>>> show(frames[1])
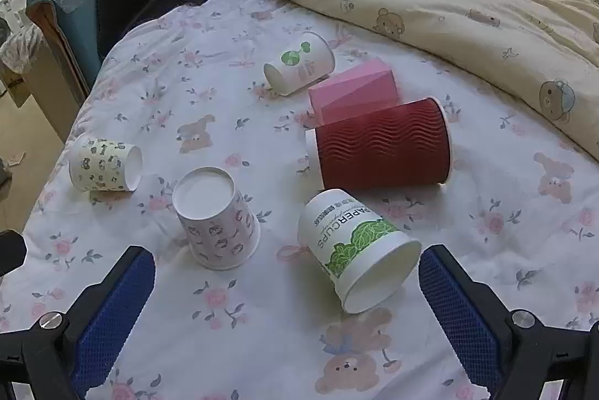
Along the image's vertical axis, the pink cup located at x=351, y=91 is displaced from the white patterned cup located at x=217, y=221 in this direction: up.
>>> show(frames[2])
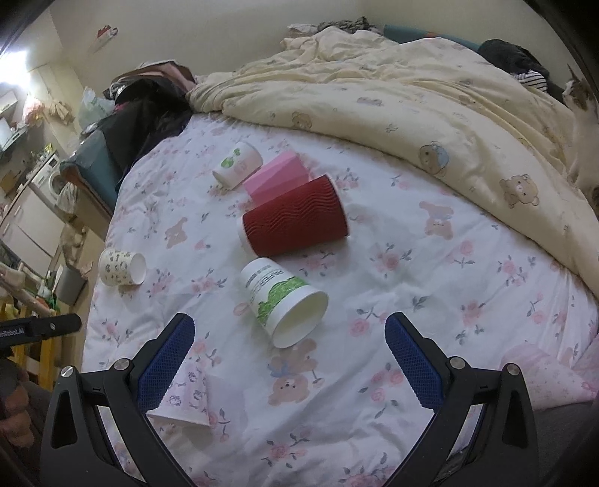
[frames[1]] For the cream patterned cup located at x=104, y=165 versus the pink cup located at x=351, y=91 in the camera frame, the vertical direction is down.
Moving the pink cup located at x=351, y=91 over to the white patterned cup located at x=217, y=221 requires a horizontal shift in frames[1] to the left.
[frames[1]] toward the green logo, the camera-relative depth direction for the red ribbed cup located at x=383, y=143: farther
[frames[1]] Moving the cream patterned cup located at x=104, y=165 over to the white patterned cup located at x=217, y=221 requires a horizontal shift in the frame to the right.
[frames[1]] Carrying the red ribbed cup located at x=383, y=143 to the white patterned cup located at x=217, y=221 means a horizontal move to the left in the frame.
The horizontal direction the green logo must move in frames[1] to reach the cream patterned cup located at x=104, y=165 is left.
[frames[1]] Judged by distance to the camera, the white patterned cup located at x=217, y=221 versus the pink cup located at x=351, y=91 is closer.
